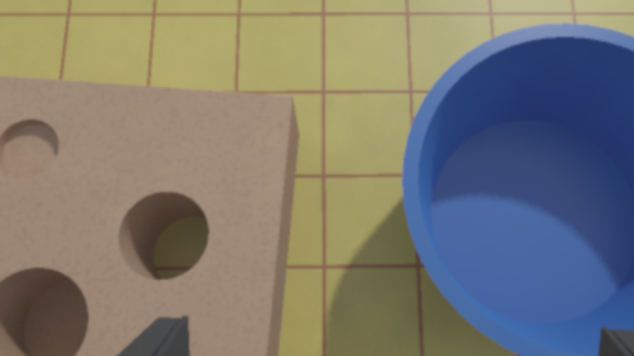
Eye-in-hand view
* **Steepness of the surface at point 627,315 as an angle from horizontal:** 77 degrees
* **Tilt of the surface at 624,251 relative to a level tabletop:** 0 degrees
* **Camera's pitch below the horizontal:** 74 degrees
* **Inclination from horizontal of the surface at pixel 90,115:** 0 degrees
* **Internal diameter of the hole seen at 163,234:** 2.8 centimetres
